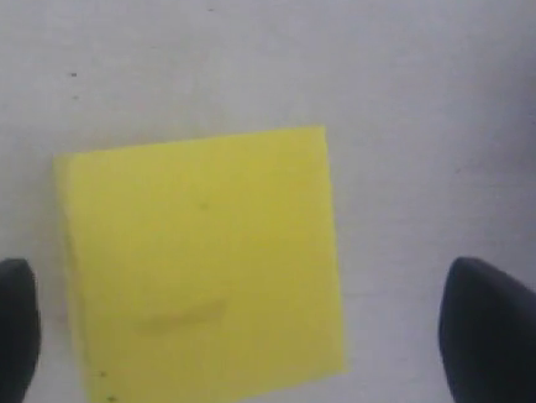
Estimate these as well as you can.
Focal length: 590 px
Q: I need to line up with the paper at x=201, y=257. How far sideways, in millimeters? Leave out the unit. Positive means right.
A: -8
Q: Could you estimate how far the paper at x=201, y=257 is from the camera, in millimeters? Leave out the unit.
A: 128
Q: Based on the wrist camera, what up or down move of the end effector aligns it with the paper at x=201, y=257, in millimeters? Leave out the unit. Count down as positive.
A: -9
